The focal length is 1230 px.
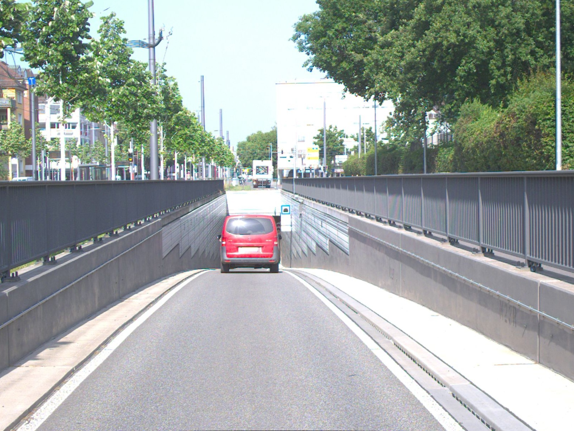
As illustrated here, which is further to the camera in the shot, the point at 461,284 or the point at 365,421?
the point at 461,284

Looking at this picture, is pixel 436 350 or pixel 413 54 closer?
pixel 436 350

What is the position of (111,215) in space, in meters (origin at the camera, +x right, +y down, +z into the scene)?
(-2.92, 0.00, 20.43)

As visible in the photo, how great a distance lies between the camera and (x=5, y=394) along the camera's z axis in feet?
30.9

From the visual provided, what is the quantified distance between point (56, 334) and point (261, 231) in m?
25.0

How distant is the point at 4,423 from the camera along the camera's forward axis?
8311mm

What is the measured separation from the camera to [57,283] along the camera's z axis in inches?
536

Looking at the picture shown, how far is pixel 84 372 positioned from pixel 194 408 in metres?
2.18

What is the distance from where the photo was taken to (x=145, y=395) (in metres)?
9.66

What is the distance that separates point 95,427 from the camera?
8280mm

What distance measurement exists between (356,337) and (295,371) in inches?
123

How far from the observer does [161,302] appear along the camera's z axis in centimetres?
2042

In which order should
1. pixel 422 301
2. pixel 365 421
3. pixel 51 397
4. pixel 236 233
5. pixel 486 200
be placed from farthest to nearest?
1. pixel 236 233
2. pixel 422 301
3. pixel 486 200
4. pixel 51 397
5. pixel 365 421

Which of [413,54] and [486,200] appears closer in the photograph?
[486,200]

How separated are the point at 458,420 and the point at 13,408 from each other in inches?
125

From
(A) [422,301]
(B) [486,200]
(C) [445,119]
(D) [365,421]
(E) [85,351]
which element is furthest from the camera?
(C) [445,119]

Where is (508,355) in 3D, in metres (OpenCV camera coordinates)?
(2.16, 1.36, 12.00)

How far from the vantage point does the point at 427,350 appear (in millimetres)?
12686

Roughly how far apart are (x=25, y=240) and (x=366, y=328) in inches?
182

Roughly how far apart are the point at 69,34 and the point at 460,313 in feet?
41.5

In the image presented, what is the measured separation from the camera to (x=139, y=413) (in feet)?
29.5

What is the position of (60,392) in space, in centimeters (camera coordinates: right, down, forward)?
(-182, 141, 983)

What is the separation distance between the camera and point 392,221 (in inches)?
1028
